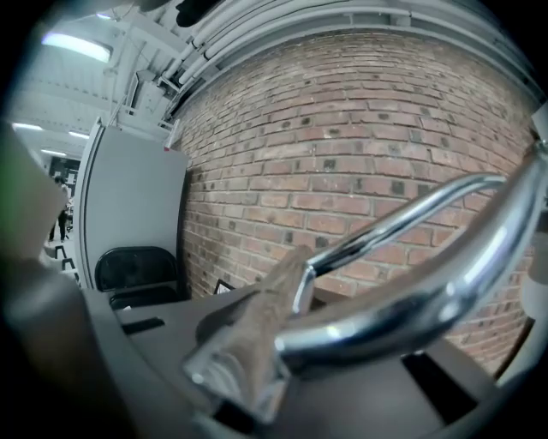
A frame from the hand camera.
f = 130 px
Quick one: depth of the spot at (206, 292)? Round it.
about 60 cm
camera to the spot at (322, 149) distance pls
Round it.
about 37 cm
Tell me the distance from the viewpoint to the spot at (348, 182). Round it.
about 33 cm
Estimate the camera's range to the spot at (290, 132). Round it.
about 42 cm
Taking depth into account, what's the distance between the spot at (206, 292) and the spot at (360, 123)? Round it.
about 100 cm
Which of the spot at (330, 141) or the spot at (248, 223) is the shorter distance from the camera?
the spot at (330, 141)
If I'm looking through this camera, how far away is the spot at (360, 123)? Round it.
about 31 cm
